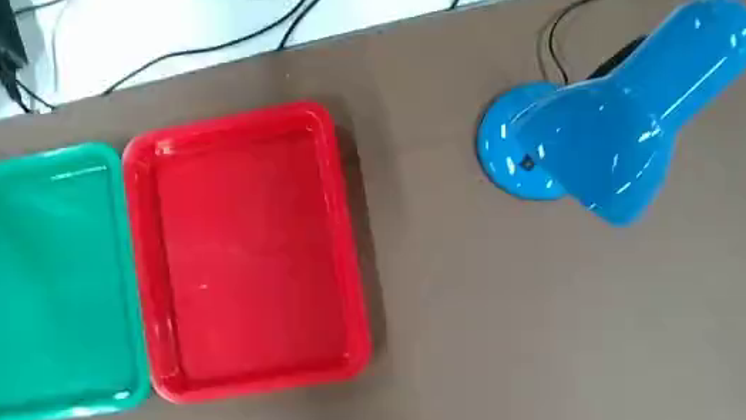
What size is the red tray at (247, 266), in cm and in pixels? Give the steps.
True size ≈ 32.6 cm
Edges: (223, 119), (266, 389)
Apparent size = √((266 - 223)² + (389 - 119)²) = 273 px
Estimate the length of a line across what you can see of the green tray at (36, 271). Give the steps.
True size ≈ 32.9 cm
Edges: (19, 158), (53, 419)
Apparent size = √((53 - 19)² + (419 - 158)²) = 263 px
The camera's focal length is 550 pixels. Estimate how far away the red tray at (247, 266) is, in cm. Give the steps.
Distance = focal length · true size / apparent size = 550 · 32.6 / 273 = 65.7 cm
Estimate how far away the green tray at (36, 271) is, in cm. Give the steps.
Distance = focal length · true size / apparent size = 550 · 32.9 / 263 = 68.8 cm
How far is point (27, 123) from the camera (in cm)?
72.6
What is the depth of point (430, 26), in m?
0.672
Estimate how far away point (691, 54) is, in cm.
32.5
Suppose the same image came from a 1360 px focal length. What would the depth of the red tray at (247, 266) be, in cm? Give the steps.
Distance = focal length · true size / apparent size = 1360 · 32.6 / 273 = 162.4 cm
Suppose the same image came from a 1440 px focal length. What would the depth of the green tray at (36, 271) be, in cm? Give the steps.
Distance = focal length · true size / apparent size = 1440 · 32.9 / 263 = 180.1 cm
